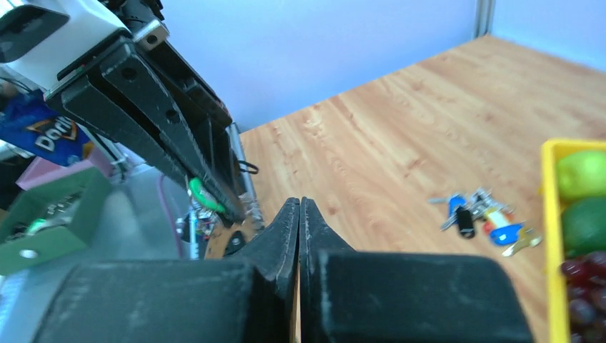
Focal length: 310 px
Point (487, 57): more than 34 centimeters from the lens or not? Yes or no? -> yes
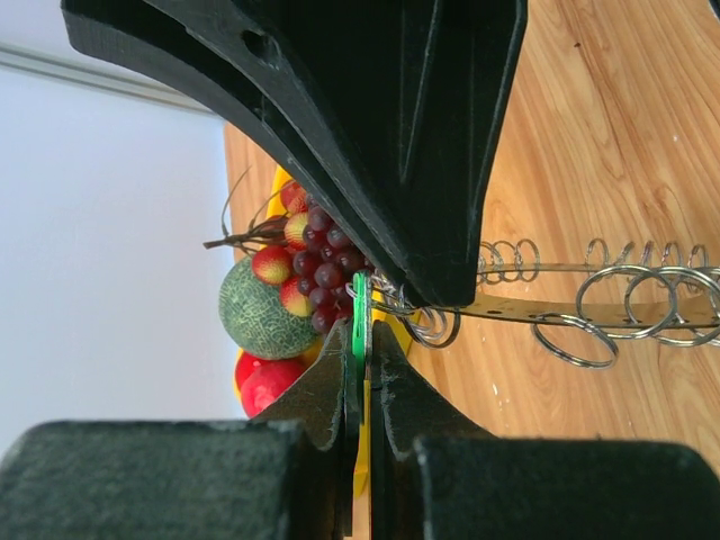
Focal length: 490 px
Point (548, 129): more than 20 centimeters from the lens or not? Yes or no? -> yes
